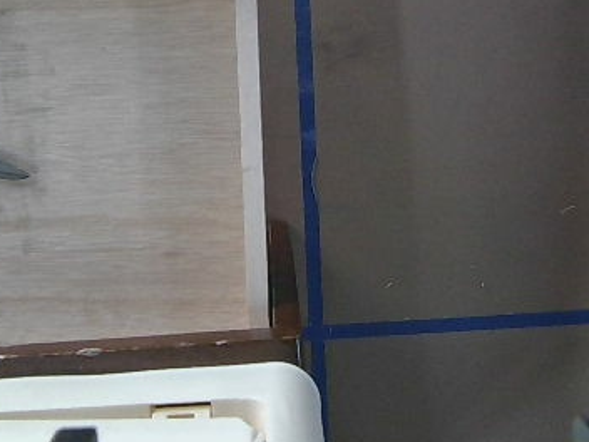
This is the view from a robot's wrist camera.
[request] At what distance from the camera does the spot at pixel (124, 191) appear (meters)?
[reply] around 0.380 meters
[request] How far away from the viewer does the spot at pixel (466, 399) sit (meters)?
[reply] around 0.543 meters
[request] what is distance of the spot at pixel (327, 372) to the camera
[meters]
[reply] around 0.534 meters
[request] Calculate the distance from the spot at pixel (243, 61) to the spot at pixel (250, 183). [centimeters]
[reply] around 5.4 centimeters
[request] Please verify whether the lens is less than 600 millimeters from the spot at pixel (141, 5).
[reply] yes
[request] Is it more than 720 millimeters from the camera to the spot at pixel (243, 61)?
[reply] no
